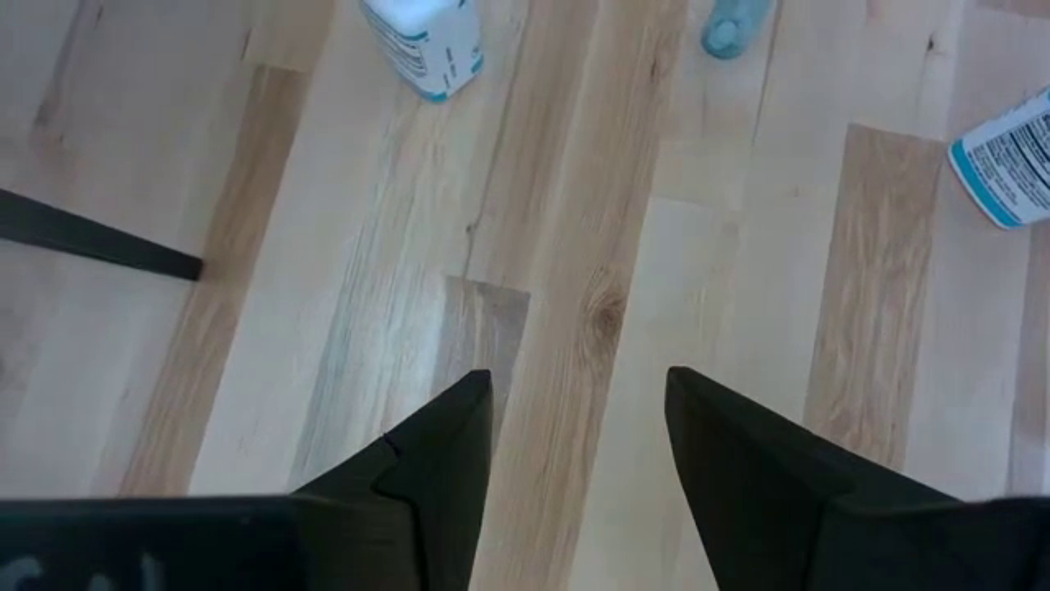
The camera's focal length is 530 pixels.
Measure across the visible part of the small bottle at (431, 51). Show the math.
True size ≈ 4.3 cm
Edge pixels: (384, 51), (481, 51)
Size in the image = 481 - 384 = 97 px
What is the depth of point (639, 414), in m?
0.238
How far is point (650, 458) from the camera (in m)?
0.235
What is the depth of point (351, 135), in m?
0.259
